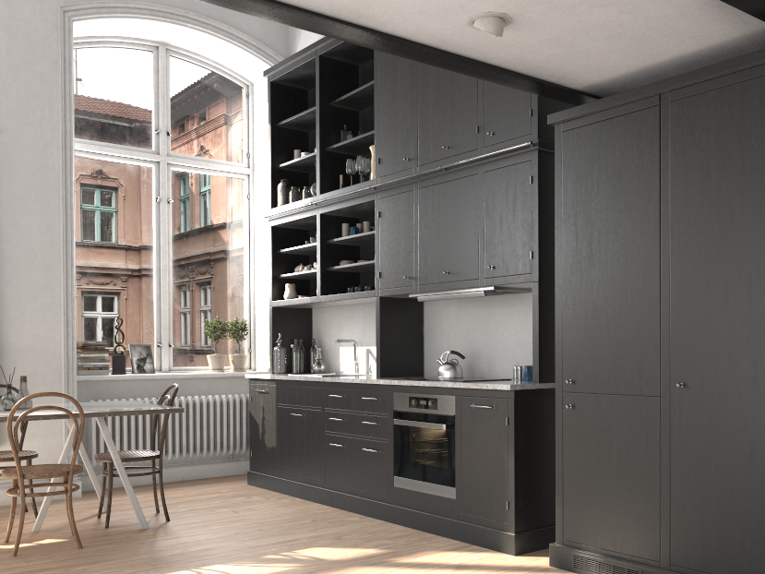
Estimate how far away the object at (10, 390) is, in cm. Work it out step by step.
Edge pixels: (1, 365), (9, 411)
Real span ≈ 28.8 cm
Span in pixels = √((9 − 1)² + (411 − 365)²) = 47 px
Focal length ≈ 820 px
Distance = focal length × real span / span in pixels = 820 × 28.8 / 47 = 502.5 cm
